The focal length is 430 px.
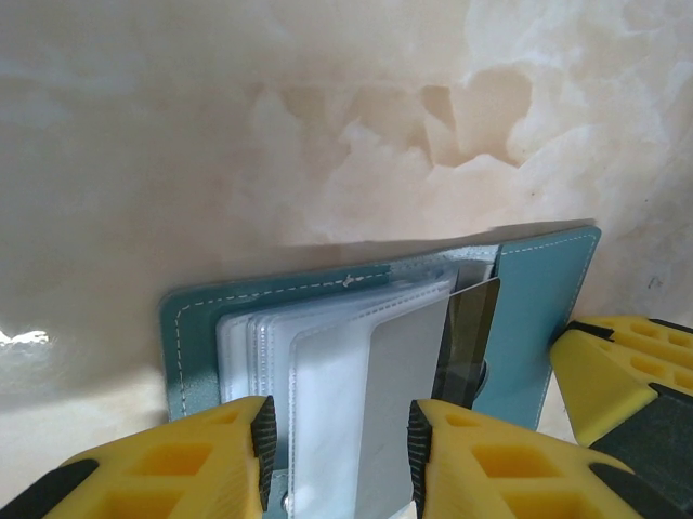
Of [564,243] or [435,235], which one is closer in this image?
[435,235]

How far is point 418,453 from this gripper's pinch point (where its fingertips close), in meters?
0.018

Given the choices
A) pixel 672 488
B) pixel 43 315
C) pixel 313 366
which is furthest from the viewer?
pixel 672 488

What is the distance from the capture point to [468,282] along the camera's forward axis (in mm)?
140

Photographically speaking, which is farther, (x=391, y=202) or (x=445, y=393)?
(x=445, y=393)

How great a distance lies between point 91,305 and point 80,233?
0.053 feet

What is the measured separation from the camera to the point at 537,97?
0.406 ft

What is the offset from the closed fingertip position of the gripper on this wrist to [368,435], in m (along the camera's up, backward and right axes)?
(-0.017, -0.033, 0.008)

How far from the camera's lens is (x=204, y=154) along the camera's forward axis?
0.087 m

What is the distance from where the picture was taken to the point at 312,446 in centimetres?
11.5

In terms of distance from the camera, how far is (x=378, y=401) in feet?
0.406

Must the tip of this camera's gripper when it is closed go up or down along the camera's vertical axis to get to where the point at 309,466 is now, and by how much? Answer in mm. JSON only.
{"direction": "down", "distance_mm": 22}

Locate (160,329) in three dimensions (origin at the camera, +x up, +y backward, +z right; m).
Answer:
(-0.015, -0.096, -0.041)

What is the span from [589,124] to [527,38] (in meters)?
0.044

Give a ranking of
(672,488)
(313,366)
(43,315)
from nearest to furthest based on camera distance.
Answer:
1. (43,315)
2. (313,366)
3. (672,488)

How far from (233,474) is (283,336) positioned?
0.141ft

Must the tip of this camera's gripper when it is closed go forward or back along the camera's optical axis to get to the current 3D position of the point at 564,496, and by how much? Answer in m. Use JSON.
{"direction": "back", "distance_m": 0.037}

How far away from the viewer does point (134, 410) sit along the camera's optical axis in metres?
0.103

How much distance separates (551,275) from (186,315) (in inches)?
5.08

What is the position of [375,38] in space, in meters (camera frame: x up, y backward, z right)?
(0.050, -0.094, 0.008)

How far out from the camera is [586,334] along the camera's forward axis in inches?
6.53

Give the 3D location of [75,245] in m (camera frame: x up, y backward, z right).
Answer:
(0.003, -0.082, -0.051)

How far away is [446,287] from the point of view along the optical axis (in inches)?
5.03

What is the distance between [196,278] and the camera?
3.80 inches

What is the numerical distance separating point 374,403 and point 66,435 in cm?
7.7

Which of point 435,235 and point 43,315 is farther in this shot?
point 435,235

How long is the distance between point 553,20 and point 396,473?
146 mm
